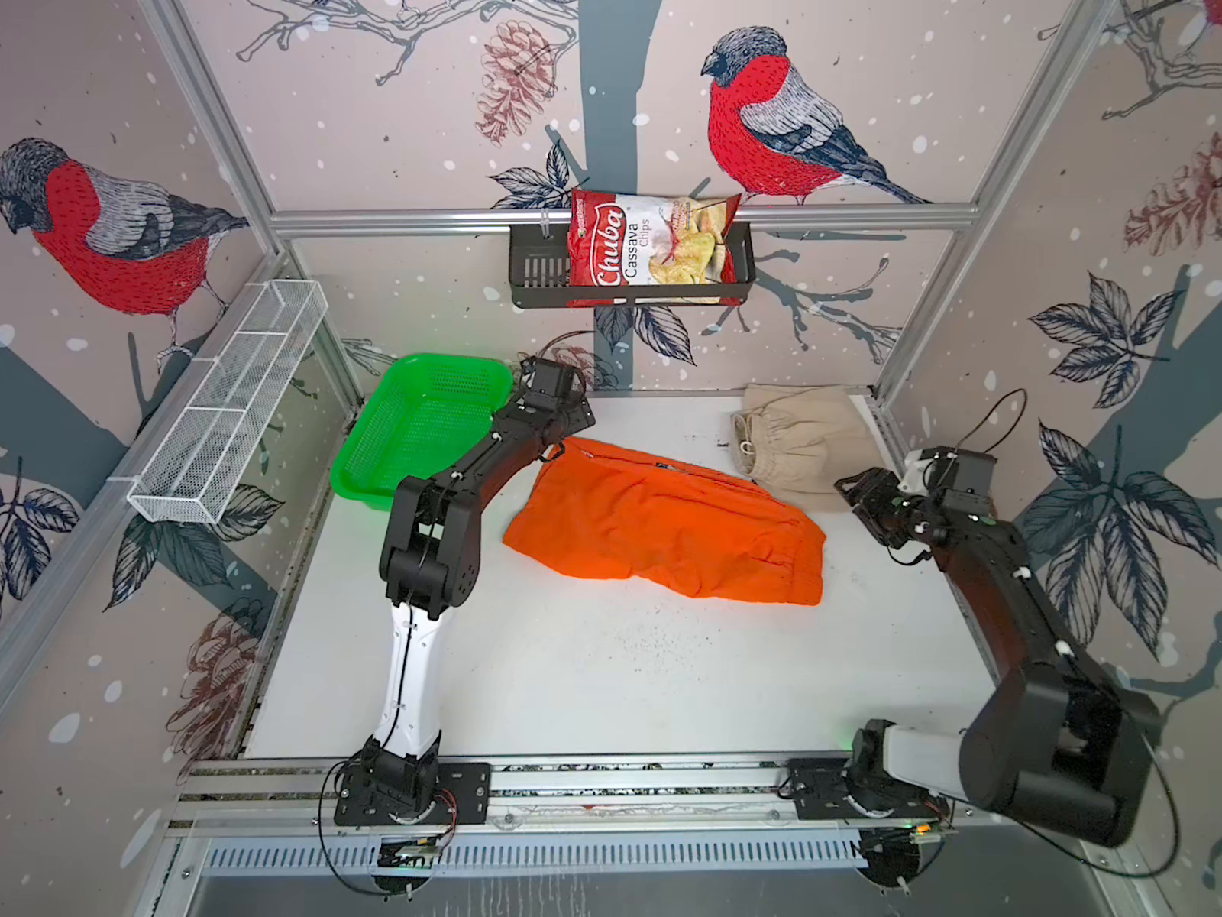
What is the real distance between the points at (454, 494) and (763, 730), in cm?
57.7
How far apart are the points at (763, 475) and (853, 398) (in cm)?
35.8
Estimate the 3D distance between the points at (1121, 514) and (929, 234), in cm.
54.2
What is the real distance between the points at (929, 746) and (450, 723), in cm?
61.6
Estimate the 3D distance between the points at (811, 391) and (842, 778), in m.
0.739
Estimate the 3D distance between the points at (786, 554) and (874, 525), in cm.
19.6
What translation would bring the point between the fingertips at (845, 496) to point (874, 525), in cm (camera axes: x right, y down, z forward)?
-0.3, 3.1, -9.5
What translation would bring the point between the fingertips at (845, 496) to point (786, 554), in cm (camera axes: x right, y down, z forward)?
-6.7, 10.6, 7.4
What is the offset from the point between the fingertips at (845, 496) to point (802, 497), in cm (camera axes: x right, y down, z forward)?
-0.6, 1.9, 16.4
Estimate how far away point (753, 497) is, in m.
1.014
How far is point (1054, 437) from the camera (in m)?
0.809
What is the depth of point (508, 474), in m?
0.705
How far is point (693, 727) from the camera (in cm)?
80.1
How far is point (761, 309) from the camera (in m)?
1.117
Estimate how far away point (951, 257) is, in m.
0.997
